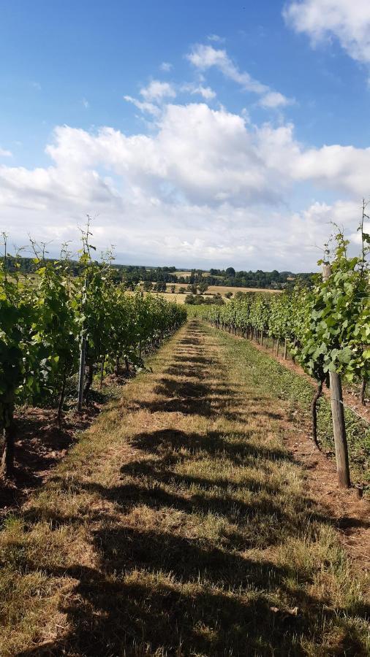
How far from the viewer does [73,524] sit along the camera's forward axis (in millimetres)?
4426

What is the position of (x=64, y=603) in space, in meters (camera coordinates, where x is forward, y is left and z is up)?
(3.29, 1.11, -2.54)

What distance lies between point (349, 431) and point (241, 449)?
2.98 metres

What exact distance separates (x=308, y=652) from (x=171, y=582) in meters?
1.34

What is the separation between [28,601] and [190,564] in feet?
5.28

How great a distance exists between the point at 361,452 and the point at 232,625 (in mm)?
5103

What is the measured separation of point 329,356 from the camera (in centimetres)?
622

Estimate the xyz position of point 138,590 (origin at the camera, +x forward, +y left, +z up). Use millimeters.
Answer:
(3488, 454, -2570)

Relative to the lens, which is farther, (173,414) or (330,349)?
(173,414)

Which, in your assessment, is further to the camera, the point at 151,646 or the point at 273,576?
the point at 273,576

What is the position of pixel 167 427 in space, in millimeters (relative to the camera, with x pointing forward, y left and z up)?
(8180, 411, -2272)

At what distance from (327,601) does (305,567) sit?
413mm

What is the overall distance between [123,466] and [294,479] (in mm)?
2849

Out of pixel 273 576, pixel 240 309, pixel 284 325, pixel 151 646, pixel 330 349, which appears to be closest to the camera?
pixel 151 646

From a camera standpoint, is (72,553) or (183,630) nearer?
(183,630)

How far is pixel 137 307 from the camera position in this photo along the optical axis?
15961 mm

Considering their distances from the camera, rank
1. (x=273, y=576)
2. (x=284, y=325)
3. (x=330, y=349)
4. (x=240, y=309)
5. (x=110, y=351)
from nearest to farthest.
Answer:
(x=273, y=576)
(x=330, y=349)
(x=110, y=351)
(x=284, y=325)
(x=240, y=309)

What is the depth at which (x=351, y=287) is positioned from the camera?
18.7 feet

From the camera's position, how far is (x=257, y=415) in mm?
9516

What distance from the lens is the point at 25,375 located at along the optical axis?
5465mm

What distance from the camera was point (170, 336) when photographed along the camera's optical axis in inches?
1261

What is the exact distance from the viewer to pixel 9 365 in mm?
5121

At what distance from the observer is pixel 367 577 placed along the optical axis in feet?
12.6
